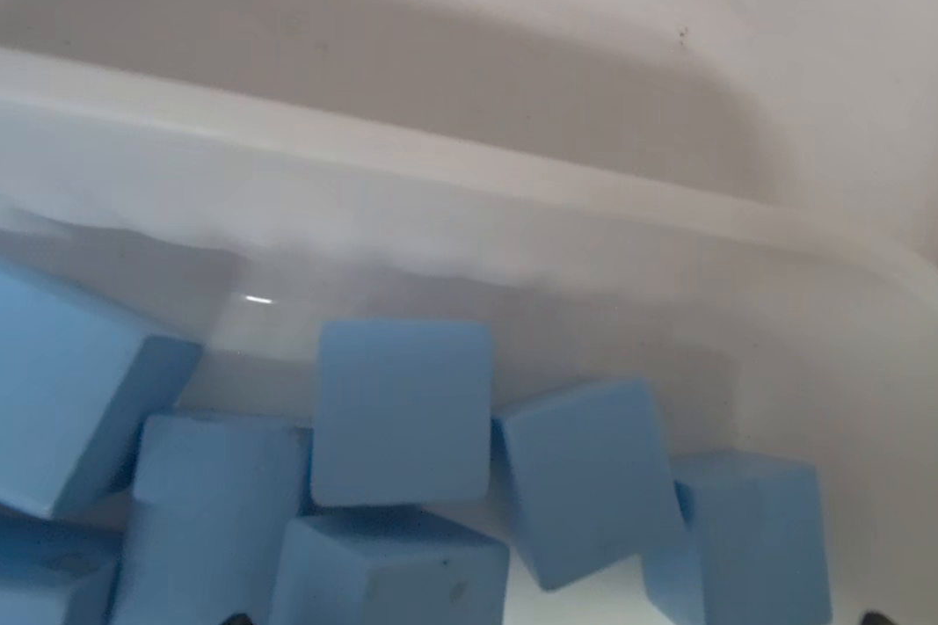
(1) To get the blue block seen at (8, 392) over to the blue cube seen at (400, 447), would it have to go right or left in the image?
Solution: Right
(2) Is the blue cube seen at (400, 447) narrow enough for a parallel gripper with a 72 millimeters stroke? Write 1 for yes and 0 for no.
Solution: 1
